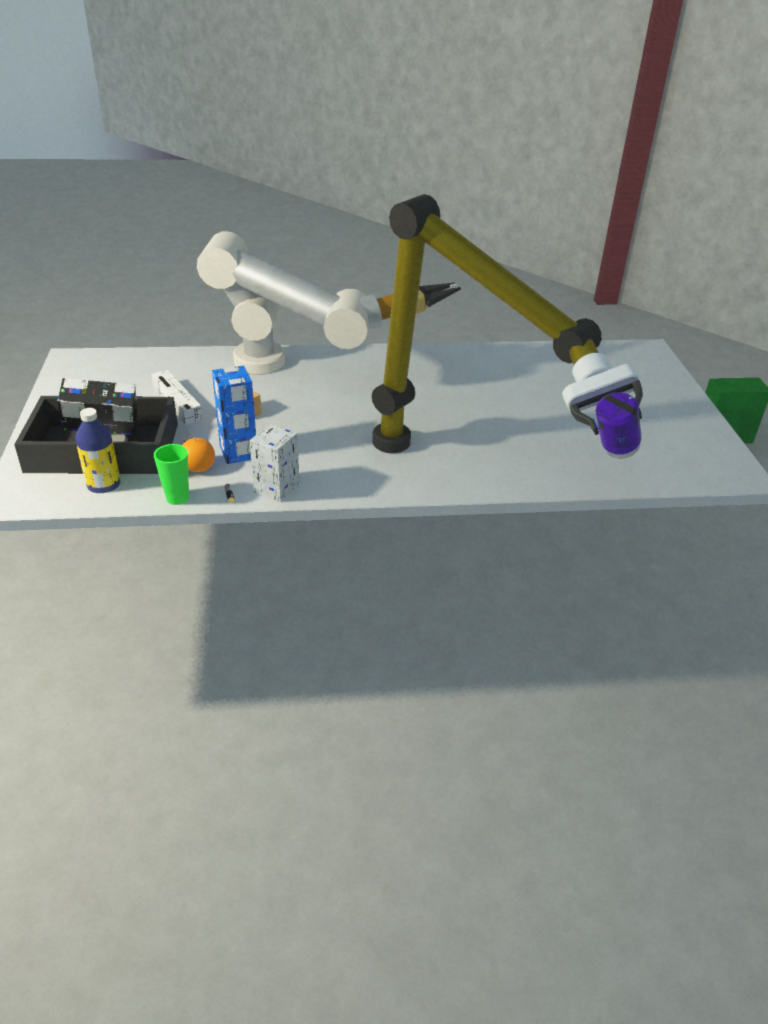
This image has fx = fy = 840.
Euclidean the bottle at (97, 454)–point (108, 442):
0.1 feet
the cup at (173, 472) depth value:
5.5 feet
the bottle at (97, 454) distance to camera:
5.6 feet
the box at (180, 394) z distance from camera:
6.6 feet
